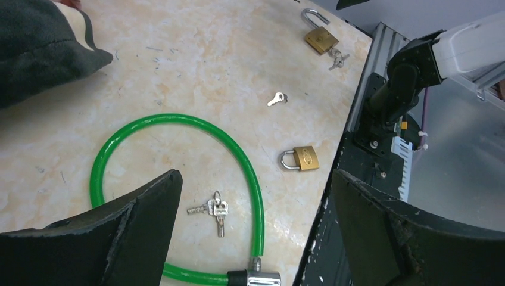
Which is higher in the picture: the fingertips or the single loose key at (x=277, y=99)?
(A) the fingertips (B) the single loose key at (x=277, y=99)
B
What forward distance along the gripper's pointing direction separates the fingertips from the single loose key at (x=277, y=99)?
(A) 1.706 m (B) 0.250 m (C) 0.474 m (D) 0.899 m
B
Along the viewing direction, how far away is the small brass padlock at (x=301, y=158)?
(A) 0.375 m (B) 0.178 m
A
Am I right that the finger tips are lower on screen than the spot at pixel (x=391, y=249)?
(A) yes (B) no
B
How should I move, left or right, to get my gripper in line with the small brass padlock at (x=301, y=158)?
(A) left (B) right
B
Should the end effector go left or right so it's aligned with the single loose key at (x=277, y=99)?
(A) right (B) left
A
